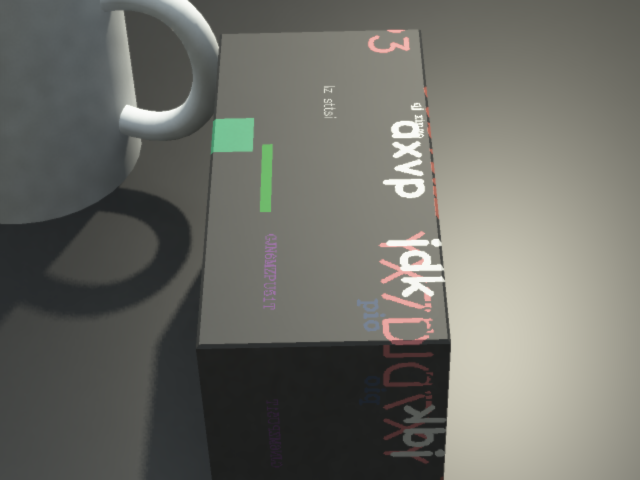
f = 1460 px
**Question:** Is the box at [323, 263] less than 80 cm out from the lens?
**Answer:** Yes.

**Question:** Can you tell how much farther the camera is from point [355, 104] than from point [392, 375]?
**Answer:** 5.9 cm.

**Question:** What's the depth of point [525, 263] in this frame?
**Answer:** 47.0 cm.

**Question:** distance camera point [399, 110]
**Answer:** 41.3 cm.

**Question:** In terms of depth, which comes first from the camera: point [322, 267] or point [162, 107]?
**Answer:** Point [322, 267].

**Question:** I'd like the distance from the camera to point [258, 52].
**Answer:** 43.5 cm.

